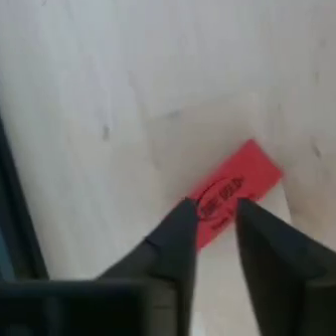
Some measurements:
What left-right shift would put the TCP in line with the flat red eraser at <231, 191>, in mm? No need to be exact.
right: 6

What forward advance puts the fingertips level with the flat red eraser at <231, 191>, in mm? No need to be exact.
17

